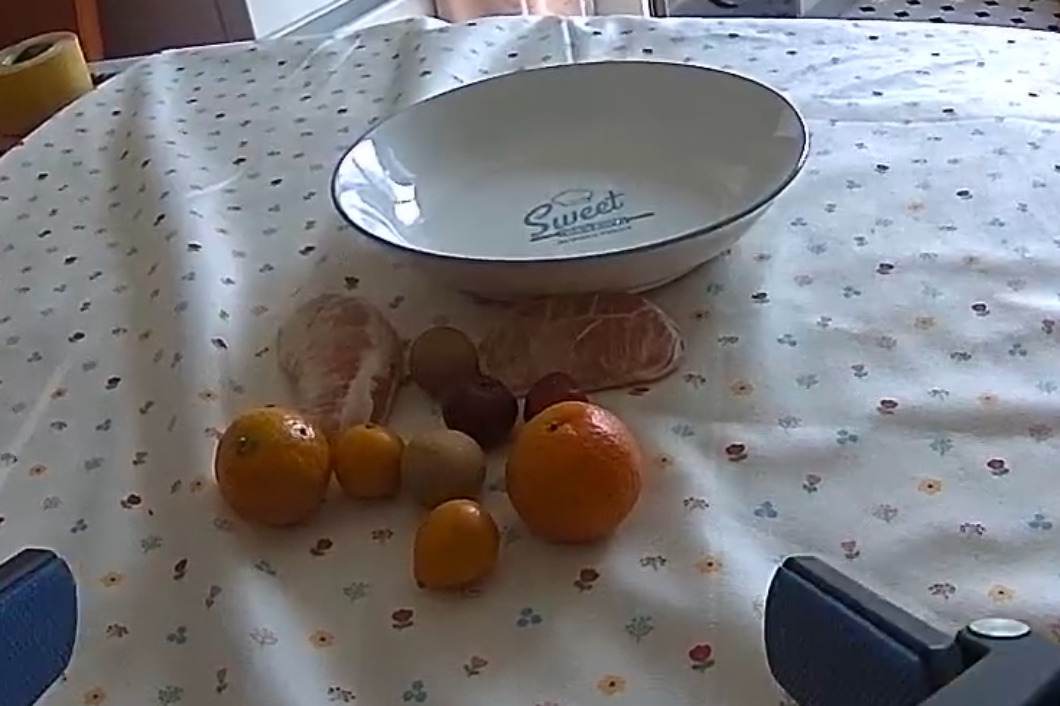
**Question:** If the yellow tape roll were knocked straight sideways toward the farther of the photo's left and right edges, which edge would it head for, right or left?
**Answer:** Right.

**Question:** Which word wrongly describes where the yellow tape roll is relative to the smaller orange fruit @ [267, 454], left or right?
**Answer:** Right.

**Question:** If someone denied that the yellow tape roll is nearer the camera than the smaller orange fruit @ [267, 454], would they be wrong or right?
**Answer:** Right.

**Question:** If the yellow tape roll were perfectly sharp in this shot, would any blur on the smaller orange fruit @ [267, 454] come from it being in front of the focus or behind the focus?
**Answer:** In front of the focus.

